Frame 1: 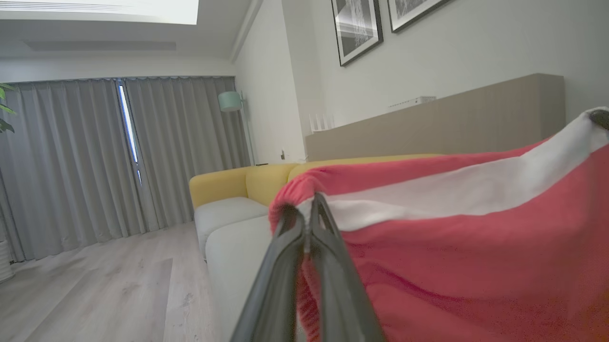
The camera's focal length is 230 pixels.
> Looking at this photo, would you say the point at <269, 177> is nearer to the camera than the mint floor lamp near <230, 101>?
yes
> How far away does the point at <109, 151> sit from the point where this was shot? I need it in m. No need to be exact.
From the lens, the point at <109, 151> is about 2.8 metres away.
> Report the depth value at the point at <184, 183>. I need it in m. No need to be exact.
Looking through the camera, the point at <184, 183> is about 3.2 metres away.
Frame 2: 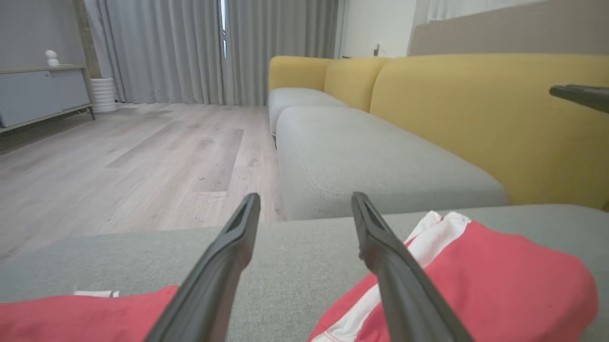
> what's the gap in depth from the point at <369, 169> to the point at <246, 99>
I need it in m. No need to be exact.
The range offset of the point at <246, 99> beyond the point at <369, 169> is 2.7 metres.
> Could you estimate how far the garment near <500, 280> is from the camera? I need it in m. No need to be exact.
The camera is separated from the garment near <500, 280> by 0.2 metres.
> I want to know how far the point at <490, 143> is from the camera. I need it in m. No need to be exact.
The range from the camera to the point at <490, 143> is 0.7 metres.
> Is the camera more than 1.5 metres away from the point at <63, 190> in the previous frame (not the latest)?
yes
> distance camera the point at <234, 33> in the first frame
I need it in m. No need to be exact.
The point at <234, 33> in the first frame lies at roughly 2.8 metres from the camera.
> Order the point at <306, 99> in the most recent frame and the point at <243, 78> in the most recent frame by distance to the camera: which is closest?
Comparing how far the point at <306, 99> in the most recent frame and the point at <243, 78> in the most recent frame are from the camera, the nearer is the point at <306, 99> in the most recent frame.
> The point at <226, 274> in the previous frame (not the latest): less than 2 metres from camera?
yes
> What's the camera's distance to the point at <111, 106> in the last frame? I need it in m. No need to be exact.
The point at <111, 106> in the last frame sits 2.4 metres from the camera.
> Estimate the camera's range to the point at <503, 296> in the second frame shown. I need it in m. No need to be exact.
The distance between the lens and the point at <503, 296> in the second frame shown is 0.2 metres.
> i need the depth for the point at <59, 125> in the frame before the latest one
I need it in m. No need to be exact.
The point at <59, 125> in the frame before the latest one has a depth from the camera of 2.6 metres.
